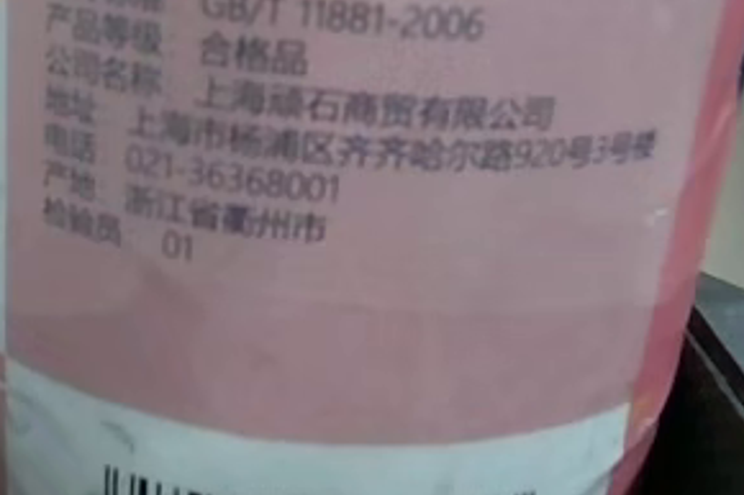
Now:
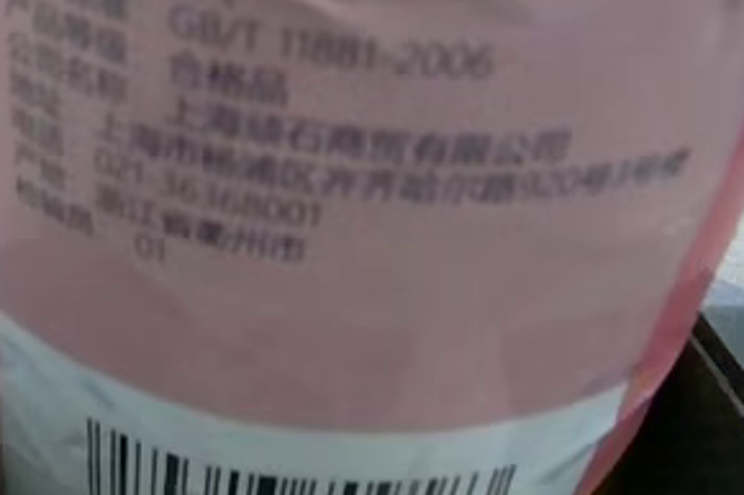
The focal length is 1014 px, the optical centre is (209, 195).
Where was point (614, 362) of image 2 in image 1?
on the gripper
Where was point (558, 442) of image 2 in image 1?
on the gripper
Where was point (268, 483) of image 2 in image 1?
moved
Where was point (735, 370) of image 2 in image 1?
on the gripper
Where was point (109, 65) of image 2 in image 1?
moved
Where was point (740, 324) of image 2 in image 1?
on the gripper
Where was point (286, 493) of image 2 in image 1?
moved
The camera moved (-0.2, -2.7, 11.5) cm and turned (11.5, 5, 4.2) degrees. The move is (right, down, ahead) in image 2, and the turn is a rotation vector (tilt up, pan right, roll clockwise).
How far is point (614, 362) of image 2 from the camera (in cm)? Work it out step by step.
In image 1: it moves with the camera, so can't triangulate
Estimated depth ≈ 6.2 cm
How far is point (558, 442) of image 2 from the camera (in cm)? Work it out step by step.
In image 1: it moves with the camera, so can't triangulate
Estimated depth ≈ 6.4 cm
